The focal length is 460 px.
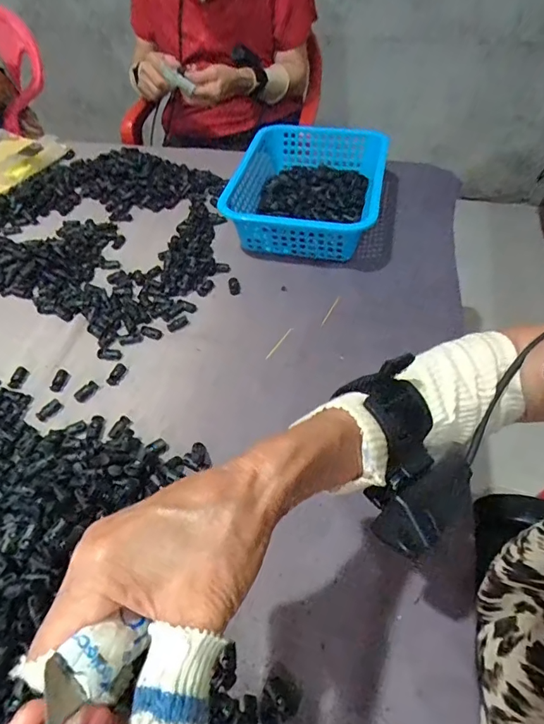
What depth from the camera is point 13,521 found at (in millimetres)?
396

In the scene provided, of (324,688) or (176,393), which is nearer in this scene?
(324,688)

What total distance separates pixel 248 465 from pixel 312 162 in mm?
747

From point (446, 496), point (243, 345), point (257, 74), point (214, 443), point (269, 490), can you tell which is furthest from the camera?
point (257, 74)

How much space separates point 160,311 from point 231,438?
22.2 centimetres

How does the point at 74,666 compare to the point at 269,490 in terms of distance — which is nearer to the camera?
the point at 74,666

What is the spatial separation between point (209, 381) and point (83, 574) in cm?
37.2

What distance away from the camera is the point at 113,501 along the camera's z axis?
415 mm

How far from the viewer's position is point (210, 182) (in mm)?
823

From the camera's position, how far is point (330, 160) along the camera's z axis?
2.722ft

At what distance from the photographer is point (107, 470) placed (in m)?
0.434

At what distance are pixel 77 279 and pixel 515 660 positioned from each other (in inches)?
25.43

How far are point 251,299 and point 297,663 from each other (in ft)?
1.385

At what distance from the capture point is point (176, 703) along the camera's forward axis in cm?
14.8

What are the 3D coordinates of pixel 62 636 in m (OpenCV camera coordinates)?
(-0.075, 0.098, 0.164)

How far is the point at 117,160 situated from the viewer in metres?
0.857

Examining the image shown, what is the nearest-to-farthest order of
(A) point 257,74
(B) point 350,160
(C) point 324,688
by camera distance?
(C) point 324,688
(B) point 350,160
(A) point 257,74

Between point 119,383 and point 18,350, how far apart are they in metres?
0.153

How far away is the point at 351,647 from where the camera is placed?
1.183 feet

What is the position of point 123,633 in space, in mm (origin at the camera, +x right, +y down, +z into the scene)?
(-56, 102, 173)

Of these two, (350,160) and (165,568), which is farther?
(350,160)

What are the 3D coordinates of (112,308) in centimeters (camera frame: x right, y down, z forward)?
(-21.3, -7.2, 61.5)

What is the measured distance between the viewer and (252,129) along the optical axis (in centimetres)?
105.7
